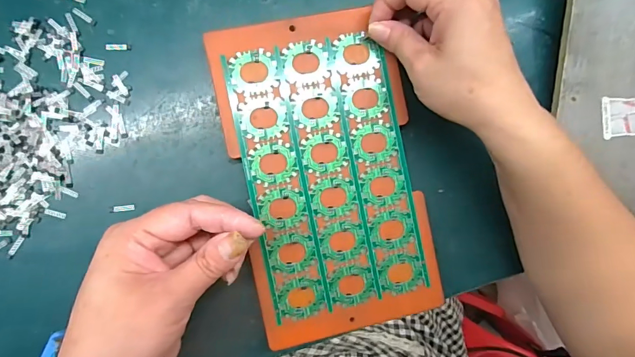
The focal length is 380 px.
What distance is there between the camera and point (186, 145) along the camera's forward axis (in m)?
0.29

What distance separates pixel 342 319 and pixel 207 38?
0.23m

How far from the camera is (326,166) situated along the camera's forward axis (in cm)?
28.7

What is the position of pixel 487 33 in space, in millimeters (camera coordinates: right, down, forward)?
(100, -85, 226)

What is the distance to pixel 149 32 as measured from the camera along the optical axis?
283mm

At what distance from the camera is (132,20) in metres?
0.28

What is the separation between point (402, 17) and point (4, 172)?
0.31 metres

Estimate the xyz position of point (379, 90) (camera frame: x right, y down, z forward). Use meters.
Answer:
(0.047, -0.067, 0.290)

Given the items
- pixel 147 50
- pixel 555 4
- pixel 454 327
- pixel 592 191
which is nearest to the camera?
pixel 592 191

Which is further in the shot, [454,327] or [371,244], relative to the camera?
[454,327]

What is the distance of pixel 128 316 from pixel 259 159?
133 mm

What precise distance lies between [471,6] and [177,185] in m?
0.23

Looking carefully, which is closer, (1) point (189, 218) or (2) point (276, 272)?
(1) point (189, 218)

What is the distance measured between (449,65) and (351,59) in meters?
0.08

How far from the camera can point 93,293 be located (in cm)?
19.3

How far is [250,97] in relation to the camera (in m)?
0.28

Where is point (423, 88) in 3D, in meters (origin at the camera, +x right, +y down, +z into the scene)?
(0.071, -0.060, 0.257)

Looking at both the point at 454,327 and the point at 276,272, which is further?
the point at 454,327

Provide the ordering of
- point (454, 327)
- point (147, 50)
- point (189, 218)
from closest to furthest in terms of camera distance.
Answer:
point (189, 218) < point (147, 50) < point (454, 327)

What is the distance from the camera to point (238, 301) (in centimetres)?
29.4

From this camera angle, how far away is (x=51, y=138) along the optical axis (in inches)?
10.76

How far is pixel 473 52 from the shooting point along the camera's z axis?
0.23m

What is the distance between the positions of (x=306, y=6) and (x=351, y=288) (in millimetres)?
222
